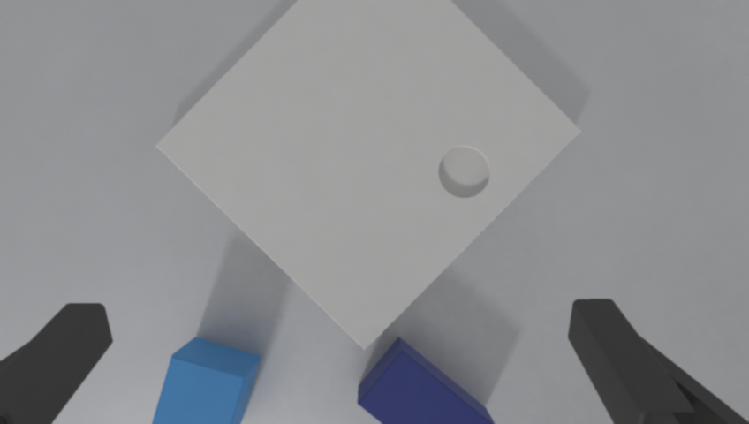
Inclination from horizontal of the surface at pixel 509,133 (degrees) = 0
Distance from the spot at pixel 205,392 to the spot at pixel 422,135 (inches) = 6.6
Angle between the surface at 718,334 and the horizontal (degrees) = 0
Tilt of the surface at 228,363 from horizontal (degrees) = 90
